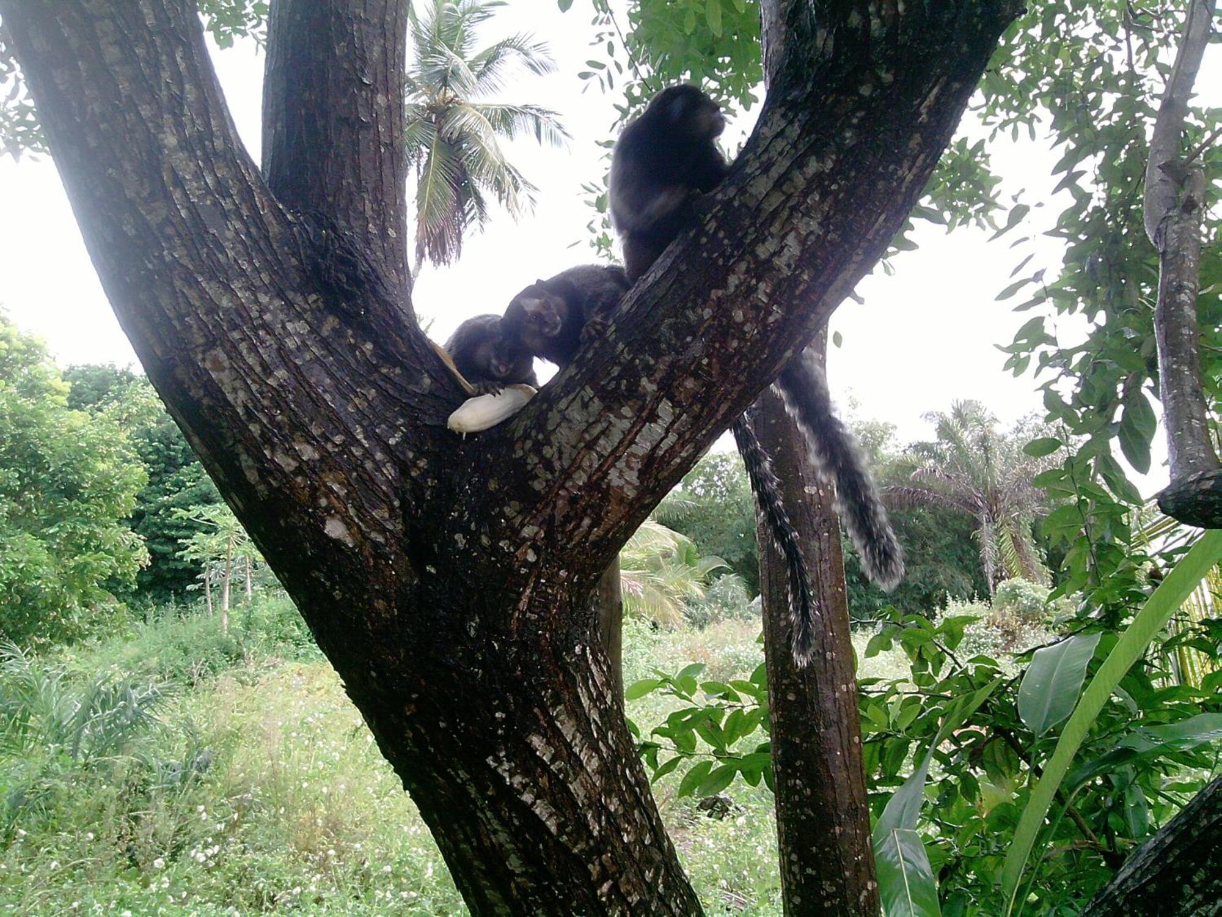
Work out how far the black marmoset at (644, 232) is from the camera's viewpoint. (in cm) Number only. 87.6
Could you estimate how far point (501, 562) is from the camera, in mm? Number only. 625
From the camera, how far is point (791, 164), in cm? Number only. 63.0
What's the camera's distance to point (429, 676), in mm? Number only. 617
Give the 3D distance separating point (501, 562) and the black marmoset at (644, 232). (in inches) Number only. 14.9
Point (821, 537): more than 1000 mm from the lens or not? no
